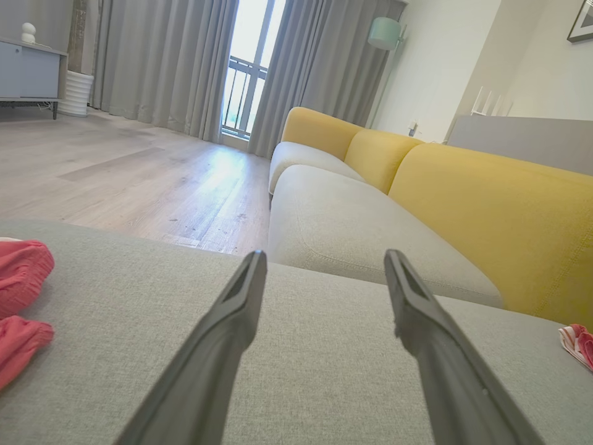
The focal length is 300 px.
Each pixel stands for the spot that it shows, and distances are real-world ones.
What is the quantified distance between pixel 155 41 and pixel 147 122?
0.814m

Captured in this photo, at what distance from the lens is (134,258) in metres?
0.361

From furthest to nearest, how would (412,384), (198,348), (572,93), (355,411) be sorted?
1. (572,93)
2. (412,384)
3. (355,411)
4. (198,348)

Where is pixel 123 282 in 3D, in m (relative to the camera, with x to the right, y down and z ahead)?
(-0.169, 0.059, 0.305)

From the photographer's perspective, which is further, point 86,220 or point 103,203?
point 103,203

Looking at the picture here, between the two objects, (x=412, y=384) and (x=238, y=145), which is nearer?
(x=412, y=384)

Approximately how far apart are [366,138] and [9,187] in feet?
6.772

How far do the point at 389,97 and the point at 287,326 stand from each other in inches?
125.99

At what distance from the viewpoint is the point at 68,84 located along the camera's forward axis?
259.3cm

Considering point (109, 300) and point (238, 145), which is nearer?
point (109, 300)

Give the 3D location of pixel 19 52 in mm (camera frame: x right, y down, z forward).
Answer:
(-1690, -1037, 1924)

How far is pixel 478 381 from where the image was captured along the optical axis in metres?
0.056

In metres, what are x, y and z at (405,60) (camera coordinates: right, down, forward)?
(1.038, -1.541, 2.832)

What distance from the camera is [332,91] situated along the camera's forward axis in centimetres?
346.7

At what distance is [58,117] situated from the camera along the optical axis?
8.289 feet

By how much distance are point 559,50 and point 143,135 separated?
3029 millimetres

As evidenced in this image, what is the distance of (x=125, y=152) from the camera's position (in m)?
2.138

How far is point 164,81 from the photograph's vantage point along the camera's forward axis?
333.3cm

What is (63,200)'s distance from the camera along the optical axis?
1.238 m

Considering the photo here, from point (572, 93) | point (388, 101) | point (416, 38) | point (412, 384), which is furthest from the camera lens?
point (388, 101)

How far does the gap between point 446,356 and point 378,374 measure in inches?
9.09

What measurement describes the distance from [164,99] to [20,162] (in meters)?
2.197

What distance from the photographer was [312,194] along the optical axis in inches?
38.94
